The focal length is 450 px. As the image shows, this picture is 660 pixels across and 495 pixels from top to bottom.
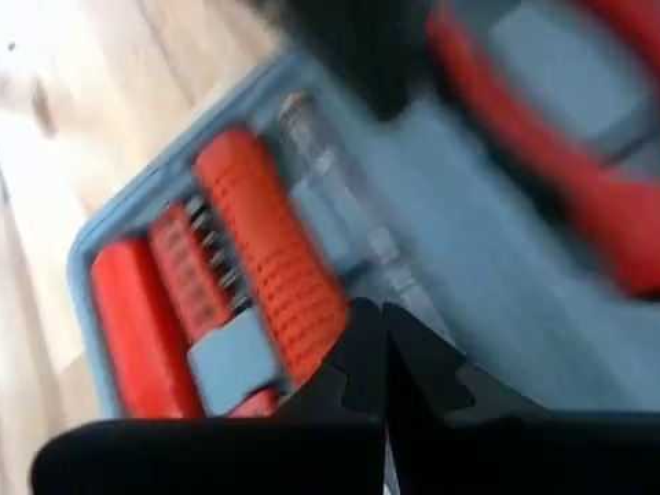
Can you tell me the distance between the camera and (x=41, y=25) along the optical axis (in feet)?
0.855

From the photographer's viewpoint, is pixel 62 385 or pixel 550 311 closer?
pixel 550 311

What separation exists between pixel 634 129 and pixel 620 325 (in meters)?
0.047

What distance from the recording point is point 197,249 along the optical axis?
14.1 centimetres

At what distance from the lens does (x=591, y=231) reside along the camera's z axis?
10.3cm

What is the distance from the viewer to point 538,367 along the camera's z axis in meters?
0.106

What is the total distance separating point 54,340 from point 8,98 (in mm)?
155

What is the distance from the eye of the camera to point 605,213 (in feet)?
0.334

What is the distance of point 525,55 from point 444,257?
60 millimetres

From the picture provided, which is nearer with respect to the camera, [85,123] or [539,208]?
[539,208]

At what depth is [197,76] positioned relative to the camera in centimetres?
19.0

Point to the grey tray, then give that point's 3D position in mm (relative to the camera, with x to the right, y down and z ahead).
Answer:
[509,303], at (45, 14, 110)

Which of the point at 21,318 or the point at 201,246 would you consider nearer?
the point at 201,246

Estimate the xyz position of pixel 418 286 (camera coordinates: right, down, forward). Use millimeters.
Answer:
(24, 10, 119)

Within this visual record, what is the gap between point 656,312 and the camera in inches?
3.80

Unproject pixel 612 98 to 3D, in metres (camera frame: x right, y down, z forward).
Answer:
(0.071, -0.037, 0.110)

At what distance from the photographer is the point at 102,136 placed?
0.701ft

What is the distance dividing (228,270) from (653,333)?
4.34 inches
